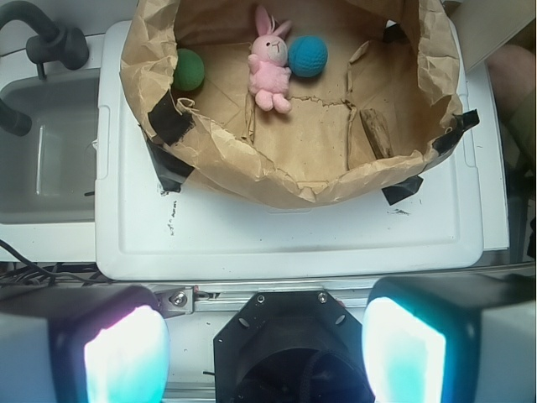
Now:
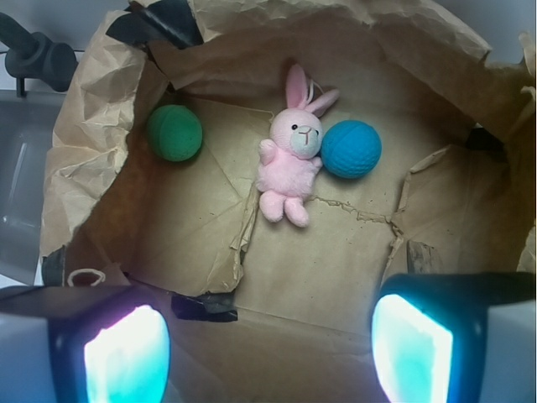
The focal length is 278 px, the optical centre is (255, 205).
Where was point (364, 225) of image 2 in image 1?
[328, 108]
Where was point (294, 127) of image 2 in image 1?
[267, 44]
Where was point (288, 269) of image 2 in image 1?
[284, 148]
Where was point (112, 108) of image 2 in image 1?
[161, 33]
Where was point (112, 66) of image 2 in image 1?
[161, 5]
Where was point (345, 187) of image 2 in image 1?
[310, 86]
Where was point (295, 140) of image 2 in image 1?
[271, 51]
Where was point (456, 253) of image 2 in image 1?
[394, 112]
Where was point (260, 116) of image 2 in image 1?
[241, 48]
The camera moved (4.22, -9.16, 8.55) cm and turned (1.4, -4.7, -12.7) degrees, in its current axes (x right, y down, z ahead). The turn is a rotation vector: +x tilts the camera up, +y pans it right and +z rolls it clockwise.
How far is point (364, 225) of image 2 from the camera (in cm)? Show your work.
Match in image 1: (328, 108)
Lens distortion: small
Without the rotation = (328, 108) rotated by (-1.4, 4.7, 12.7) degrees = (372, 134)
Disparity in y = 134 - 225 = -91 px
Pixels from centre = 134 - 205 = -71 px
Depth = (focal length · move down - pixels from centre · move ahead) / disparity = (278 · (-9.16) - (-71) · 8.55) / (-91) = (-2546.48 - (-607.05)) / (-91) = -1939.43 / (-91) = 21.3 cm
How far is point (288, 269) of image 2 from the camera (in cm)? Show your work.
Match in image 1: (284, 148)
Lens distortion: small
Without the rotation = (284, 148) rotated by (-1.4, 4.7, 12.7) degrees = (318, 165)
Disparity in y = 165 - 269 = -104 px
Pixels from centre = 165 - 205 = -40 px
Depth = (focal length · move down - pixels from centre · move ahead) / disparity = (278 · (-9.16) - (-40) · 8.55) / (-104) = (-2546.48 - (-342)) / (-104) = -2204.48 / (-104) = 21.2 cm
